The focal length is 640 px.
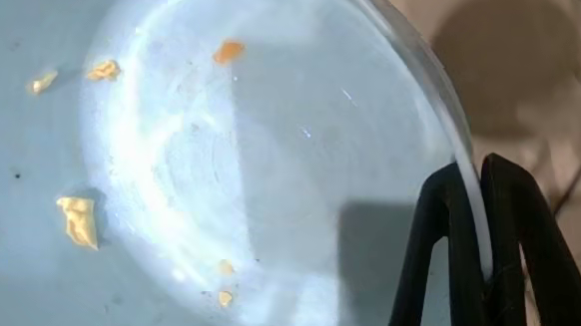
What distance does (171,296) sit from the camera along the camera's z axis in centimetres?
16.1

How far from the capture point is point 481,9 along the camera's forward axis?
0.599m

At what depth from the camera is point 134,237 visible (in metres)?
0.160

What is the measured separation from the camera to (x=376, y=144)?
138 millimetres

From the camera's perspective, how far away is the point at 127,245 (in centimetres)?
16.0

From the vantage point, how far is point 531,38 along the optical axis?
0.593 meters

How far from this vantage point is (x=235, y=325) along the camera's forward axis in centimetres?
15.9
